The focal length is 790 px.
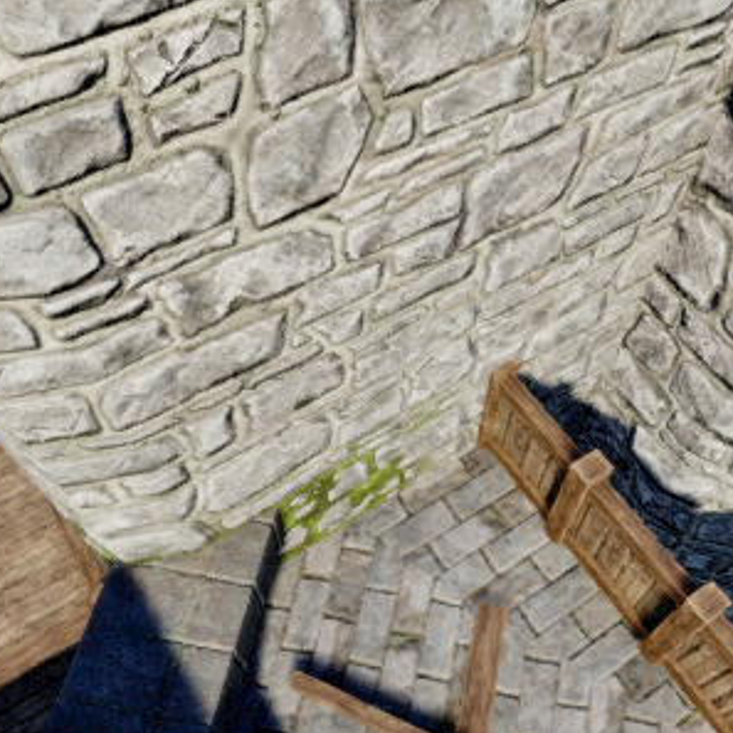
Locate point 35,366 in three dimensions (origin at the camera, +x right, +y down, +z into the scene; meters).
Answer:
(-1.37, 0.01, 3.49)

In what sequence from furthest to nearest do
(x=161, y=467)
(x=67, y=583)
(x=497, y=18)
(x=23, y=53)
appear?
1. (x=67, y=583)
2. (x=161, y=467)
3. (x=497, y=18)
4. (x=23, y=53)

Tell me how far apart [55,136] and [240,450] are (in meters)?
2.43

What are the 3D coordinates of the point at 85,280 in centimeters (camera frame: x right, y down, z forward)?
(-107, -32, 319)

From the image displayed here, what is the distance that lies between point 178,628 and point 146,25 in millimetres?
3802

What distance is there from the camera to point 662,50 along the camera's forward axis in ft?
13.7

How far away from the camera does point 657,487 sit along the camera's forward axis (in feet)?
25.3

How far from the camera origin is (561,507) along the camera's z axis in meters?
5.98

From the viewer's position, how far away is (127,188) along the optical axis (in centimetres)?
299

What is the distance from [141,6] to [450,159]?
172 cm

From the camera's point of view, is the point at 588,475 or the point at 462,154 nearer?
the point at 462,154

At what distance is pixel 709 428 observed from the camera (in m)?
6.57

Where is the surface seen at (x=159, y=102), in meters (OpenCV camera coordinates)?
(-0.68, -0.88, 2.80)

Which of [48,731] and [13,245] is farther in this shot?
[48,731]

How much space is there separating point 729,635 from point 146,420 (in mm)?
3885

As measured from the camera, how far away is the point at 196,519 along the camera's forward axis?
16.7 ft

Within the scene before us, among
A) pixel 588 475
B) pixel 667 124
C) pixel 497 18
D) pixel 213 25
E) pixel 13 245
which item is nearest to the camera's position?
pixel 213 25

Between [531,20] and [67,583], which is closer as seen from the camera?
[531,20]

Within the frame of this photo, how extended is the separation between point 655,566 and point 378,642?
2.20 meters

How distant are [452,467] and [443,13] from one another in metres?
4.38

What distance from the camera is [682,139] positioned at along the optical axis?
16.4 feet

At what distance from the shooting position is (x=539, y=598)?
20.3 ft

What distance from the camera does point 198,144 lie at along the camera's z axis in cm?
301
